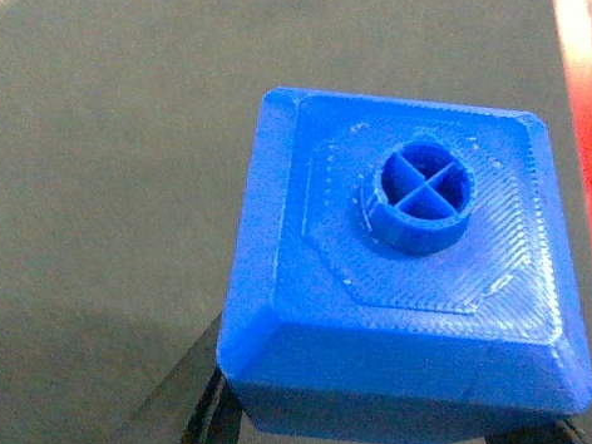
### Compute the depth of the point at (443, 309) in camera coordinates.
2.5 in

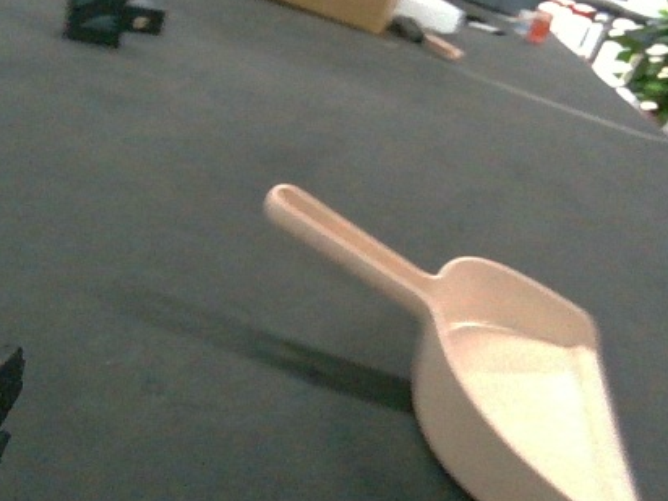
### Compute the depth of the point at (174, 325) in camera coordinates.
16.4 in

